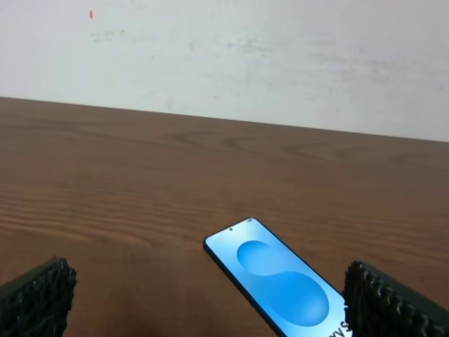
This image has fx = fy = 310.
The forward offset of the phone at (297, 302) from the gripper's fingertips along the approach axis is 12 cm.
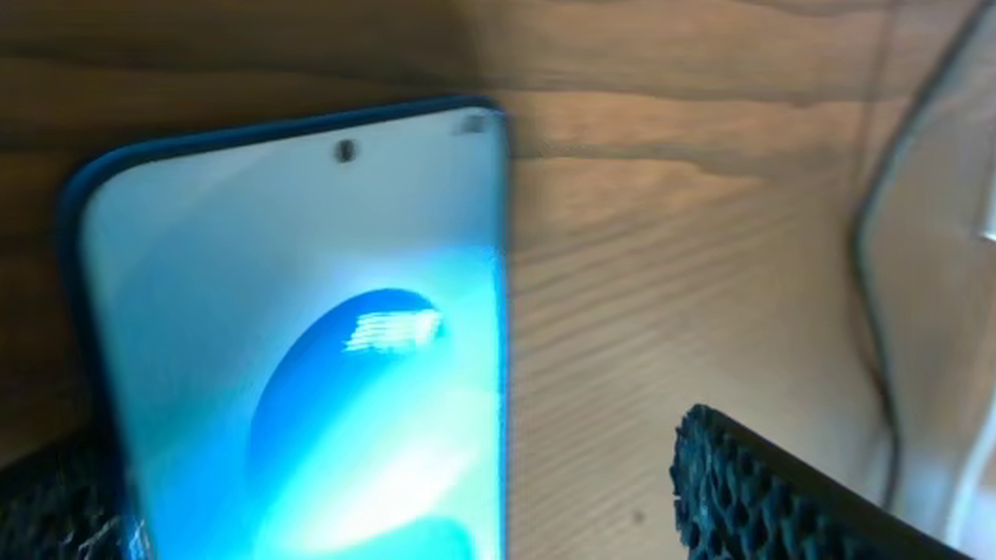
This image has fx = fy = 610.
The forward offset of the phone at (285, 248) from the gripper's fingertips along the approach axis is 1 cm.
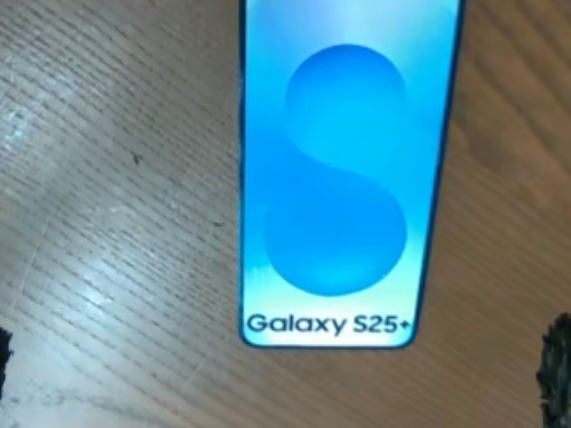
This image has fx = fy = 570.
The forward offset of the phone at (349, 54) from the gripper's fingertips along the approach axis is 12 cm.
